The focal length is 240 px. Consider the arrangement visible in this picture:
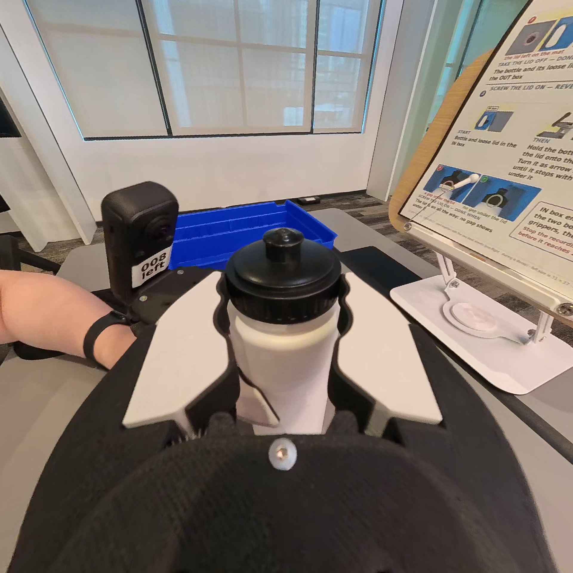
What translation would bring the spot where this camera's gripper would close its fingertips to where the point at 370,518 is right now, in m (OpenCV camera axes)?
(0.016, 0.047, -0.104)

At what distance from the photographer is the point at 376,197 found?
3.371 meters

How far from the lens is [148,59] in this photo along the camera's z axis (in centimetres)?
200.7

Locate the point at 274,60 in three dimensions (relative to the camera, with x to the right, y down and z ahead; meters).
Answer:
(-0.119, -2.216, 2.359)

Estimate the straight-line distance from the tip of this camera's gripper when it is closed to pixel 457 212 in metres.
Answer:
0.291

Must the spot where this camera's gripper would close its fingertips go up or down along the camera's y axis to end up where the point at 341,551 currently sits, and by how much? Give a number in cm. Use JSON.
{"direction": "down", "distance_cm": 4.9}

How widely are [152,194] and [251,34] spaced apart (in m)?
3.026

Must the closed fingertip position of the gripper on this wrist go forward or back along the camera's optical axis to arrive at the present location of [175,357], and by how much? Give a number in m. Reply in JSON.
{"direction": "back", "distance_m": 0.068}

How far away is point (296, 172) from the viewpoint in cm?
296.5

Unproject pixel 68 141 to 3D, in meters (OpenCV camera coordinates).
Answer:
(-1.841, -1.223, 2.033)

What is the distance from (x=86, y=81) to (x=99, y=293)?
8.492 ft

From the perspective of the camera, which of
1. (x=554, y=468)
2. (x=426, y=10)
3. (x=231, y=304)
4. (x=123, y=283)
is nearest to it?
(x=231, y=304)

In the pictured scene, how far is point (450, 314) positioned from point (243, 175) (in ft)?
9.150

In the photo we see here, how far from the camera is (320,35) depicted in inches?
94.20

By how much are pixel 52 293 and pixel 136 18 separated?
2.754m

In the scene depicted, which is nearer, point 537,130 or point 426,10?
point 537,130

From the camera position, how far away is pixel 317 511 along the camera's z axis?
4.3cm

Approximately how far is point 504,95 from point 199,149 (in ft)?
8.895

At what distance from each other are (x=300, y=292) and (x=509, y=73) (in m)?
0.386

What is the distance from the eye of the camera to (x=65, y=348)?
0.930 feet

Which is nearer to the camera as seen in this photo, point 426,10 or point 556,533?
point 556,533

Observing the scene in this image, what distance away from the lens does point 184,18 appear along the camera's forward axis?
197.1 cm

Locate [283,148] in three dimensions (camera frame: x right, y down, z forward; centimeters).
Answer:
(-3.3, -158.7, 275.8)

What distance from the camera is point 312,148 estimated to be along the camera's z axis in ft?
9.462

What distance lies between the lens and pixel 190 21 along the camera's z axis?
6.534ft

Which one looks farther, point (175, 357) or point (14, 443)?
point (14, 443)

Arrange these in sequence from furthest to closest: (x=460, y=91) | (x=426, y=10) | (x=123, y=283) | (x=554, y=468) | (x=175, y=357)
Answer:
(x=426, y=10), (x=460, y=91), (x=554, y=468), (x=123, y=283), (x=175, y=357)
